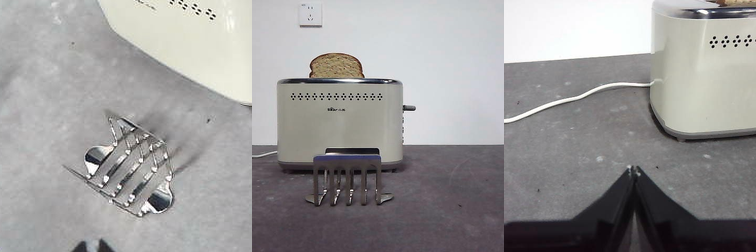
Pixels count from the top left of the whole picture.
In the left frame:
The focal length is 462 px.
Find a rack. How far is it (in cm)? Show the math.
Position in the image: (131, 170)
Edge pixels: (109, 199), (154, 136)
Span in the image = sqrt((154 - 109)^2 + (199 - 136)^2) = 77 px
Physical span ≈ 8.3 cm
Distance = focal length * physical span / span in the image = 462 * 8.3 / 77 = 49.8 cm
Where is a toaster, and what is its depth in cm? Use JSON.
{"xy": [218, 10], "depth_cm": 34.5}
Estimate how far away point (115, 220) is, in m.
0.47
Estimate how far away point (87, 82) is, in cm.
55.9
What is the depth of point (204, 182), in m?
0.46
